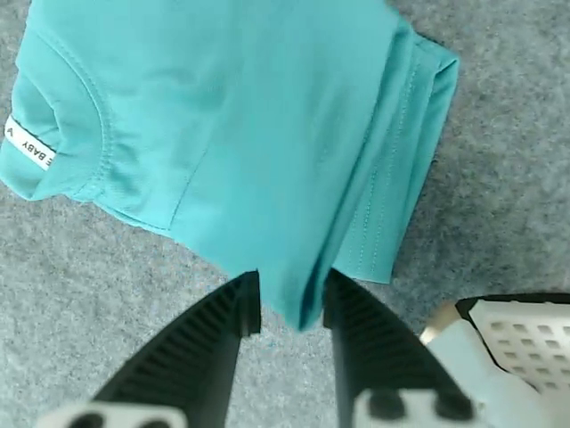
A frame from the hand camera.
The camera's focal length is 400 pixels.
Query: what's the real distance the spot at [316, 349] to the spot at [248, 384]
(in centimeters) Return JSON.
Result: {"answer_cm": 5.0}
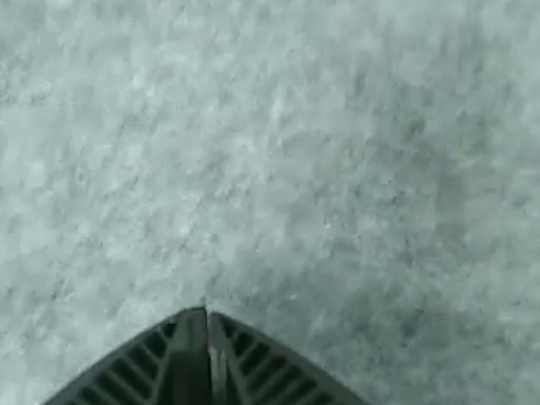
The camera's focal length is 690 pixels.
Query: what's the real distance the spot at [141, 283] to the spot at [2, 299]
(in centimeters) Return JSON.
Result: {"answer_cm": 3.3}
